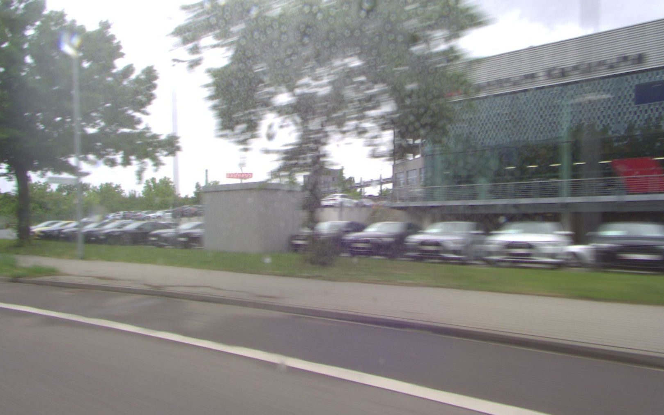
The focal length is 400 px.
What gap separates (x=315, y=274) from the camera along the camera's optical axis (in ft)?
32.7

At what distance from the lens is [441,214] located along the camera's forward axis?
30765mm

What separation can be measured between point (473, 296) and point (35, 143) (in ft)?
68.6

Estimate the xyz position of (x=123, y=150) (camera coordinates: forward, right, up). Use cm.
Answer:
(2581, -1308, 344)

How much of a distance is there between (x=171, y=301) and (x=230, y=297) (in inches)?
48.1

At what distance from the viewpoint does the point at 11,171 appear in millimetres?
21926

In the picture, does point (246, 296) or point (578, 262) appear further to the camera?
point (578, 262)

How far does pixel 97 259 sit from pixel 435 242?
12896 mm

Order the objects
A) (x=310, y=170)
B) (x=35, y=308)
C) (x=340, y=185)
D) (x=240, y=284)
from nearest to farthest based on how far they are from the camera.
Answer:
(x=35, y=308), (x=240, y=284), (x=310, y=170), (x=340, y=185)

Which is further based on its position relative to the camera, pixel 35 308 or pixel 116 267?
pixel 116 267

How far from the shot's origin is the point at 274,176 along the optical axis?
39.0 feet

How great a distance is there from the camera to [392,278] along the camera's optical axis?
8.93 m

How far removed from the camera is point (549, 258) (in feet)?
34.6

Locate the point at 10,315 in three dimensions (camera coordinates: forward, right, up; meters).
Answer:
(6.87, -5.42, -1.75)

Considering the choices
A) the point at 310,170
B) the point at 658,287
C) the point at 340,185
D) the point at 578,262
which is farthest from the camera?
the point at 340,185

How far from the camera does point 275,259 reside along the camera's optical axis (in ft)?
42.2

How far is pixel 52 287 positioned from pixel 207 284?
14.0ft

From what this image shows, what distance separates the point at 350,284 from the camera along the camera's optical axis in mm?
8835

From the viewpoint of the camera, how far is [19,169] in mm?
21524

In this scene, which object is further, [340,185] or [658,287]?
[340,185]

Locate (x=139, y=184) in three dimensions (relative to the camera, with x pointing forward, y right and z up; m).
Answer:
(23.47, -11.01, 1.27)

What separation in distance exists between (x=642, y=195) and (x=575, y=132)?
54.4 m

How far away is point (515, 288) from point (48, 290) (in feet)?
34.6
